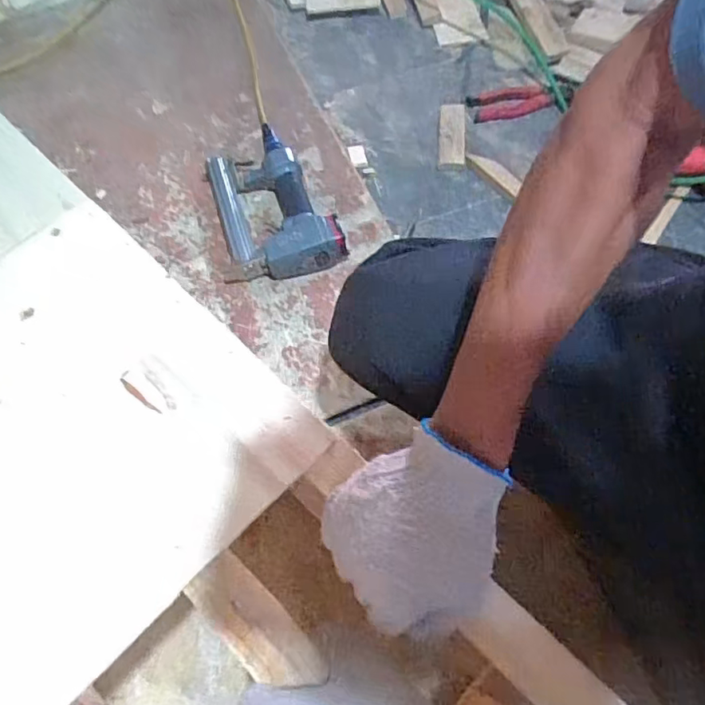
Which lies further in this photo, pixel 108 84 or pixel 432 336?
pixel 108 84

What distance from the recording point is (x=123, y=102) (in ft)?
3.186

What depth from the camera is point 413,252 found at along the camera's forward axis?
0.506 metres

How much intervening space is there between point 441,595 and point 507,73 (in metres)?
0.916

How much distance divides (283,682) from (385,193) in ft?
2.300

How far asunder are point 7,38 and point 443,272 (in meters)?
1.027

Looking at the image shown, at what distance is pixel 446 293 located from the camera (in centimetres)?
48.0

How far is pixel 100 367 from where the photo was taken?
434 millimetres

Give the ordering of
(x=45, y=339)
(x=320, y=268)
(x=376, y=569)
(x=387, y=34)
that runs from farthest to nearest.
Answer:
1. (x=387, y=34)
2. (x=320, y=268)
3. (x=45, y=339)
4. (x=376, y=569)

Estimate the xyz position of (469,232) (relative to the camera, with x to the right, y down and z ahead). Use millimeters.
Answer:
(170, -175, 829)

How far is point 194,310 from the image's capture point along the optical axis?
0.455 metres

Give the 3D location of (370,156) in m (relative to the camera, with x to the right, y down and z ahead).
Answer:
(0.028, -0.311, 0.904)

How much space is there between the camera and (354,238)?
2.653 ft

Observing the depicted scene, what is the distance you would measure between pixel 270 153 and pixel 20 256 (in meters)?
0.470

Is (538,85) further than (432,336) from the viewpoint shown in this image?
Yes

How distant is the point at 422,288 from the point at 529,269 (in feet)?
0.508

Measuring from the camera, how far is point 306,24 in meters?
1.066

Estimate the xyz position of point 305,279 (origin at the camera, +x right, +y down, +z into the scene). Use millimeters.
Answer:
(-64, -101, 784)

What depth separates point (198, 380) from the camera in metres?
0.426

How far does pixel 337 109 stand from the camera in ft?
3.161

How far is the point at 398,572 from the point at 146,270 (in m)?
0.314

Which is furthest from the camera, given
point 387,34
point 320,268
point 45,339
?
point 387,34
